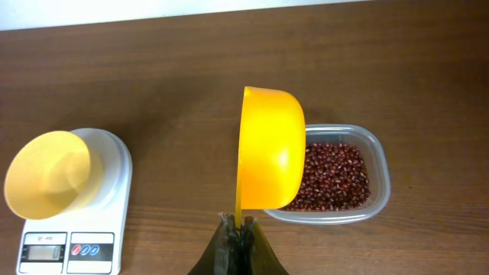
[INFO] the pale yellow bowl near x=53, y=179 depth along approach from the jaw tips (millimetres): 234
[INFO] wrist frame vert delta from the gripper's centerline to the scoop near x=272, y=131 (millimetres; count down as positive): -33
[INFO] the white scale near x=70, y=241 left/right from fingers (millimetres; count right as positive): -249
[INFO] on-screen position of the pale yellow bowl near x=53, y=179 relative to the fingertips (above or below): above
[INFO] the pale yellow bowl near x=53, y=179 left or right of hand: left
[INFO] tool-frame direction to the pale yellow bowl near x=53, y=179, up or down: down
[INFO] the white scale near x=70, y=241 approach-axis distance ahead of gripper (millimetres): 186
